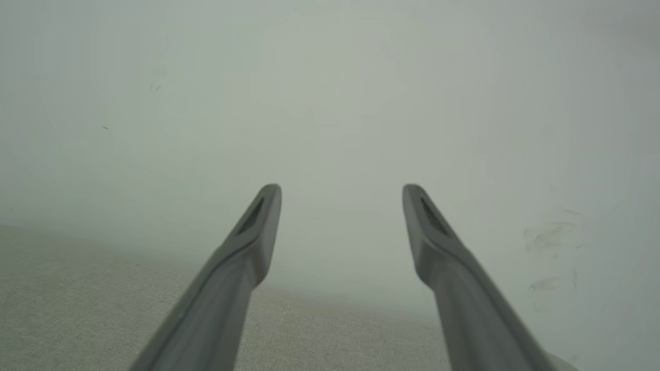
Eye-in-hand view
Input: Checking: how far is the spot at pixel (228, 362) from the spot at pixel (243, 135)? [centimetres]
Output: I'd say 51.7 cm.
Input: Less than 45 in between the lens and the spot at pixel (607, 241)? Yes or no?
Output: yes
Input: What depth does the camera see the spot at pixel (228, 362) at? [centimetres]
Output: About 6.8 cm.
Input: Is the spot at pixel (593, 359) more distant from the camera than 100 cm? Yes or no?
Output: no
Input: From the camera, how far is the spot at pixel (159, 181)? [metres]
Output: 0.599 m or so.
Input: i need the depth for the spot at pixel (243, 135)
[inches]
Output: Roughly 21.7 in from the viewpoint.
